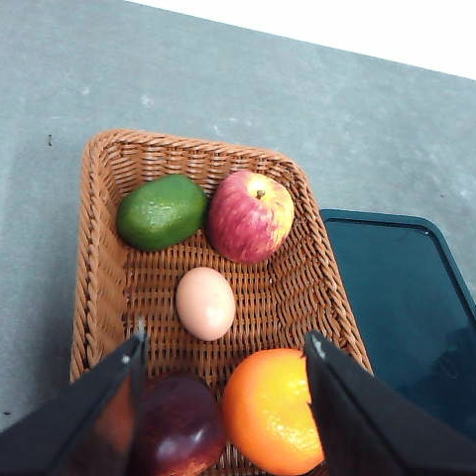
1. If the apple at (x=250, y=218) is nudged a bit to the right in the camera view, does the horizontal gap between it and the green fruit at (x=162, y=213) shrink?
no
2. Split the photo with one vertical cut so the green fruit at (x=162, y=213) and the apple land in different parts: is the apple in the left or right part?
right
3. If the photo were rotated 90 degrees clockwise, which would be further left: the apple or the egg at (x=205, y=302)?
the egg
